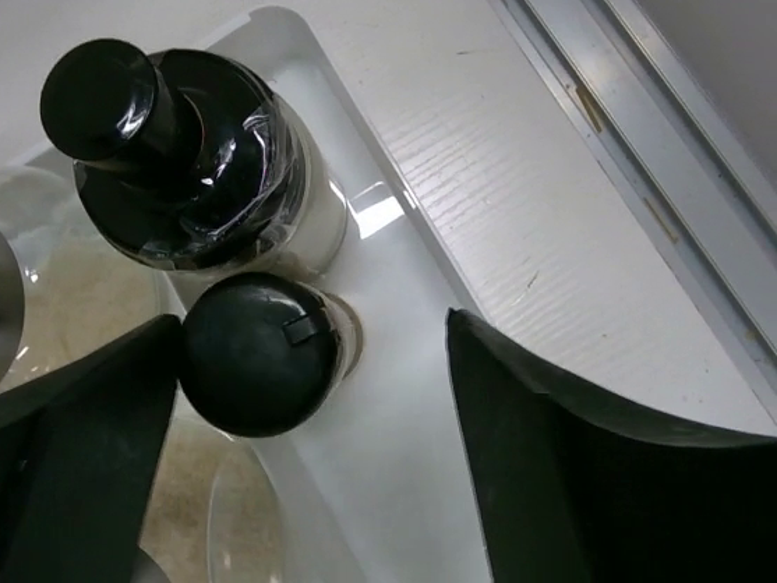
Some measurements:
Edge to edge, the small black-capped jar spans 0.038 meters.
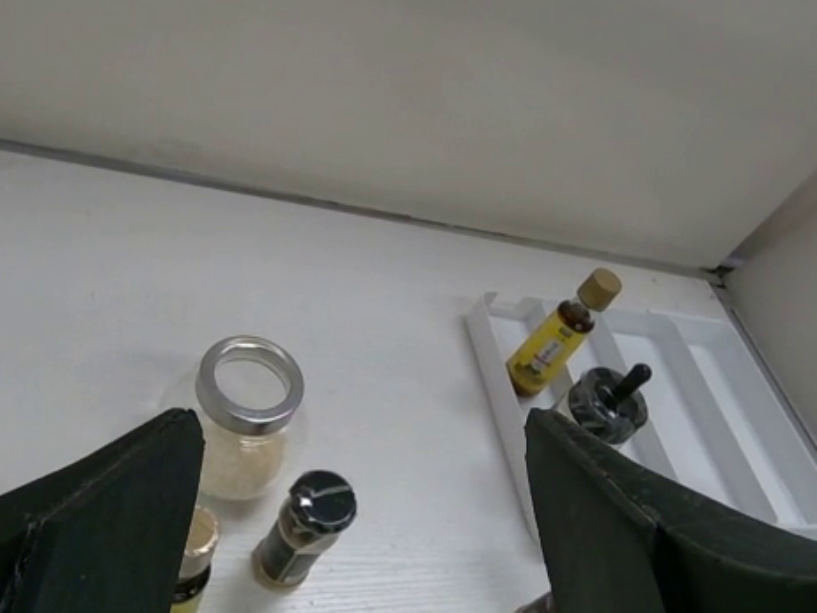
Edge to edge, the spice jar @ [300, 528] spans 0.037 meters.
